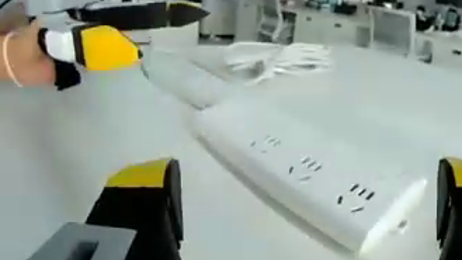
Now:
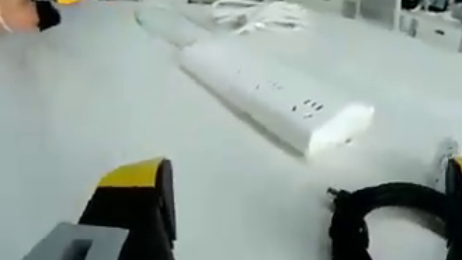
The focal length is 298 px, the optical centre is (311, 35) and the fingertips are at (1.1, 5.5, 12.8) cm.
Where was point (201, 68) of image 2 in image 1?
[224, 140]
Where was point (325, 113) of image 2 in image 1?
[378, 203]
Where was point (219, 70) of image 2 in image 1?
[246, 145]
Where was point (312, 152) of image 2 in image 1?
[364, 251]
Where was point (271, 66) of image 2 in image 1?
[300, 132]
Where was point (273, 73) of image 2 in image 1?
[305, 145]
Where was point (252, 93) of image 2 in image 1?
[287, 179]
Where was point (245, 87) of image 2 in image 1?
[278, 171]
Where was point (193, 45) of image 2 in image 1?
[212, 108]
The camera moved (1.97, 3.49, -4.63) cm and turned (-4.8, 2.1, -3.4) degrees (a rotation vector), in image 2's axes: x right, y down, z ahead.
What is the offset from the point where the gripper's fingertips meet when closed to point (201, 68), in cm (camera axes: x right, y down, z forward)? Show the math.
Match in image 1: (224, 140)
Lens distortion: too large to triangulate
Estimated depth ≈ 29.1 cm
Right of the camera ≈ -11.3 cm
Down from the camera ≈ 3.4 cm
From the fingertips = (right, down, depth) - fingertips = (-11.3, 3.4, 29.1) - (1.1, 5.5, 12.8) = (-12.4, -2.1, 16.3) cm
Would the fingertips close on that exact spot? no
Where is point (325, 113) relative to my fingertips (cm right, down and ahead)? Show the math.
Match in image 1: (378, 203)
Lens distortion: too large to triangulate
Estimated depth ≈ 22.4 cm
Right of the camera = (x - centre x) × depth / focal length = (325 - 311) × 22.4 / 298 = 1.1 cm
Down from the camera = (y - centre y) × depth / focal length = (113 - 35) × 22.4 / 298 = 5.9 cm
From the fingertips = (right, down, depth) - fingertips = (1.1, 5.9, 22.4) - (1.1, 5.5, 12.8) = (0.0, 0.4, 9.6) cm
Would the fingertips close on that exact spot? no
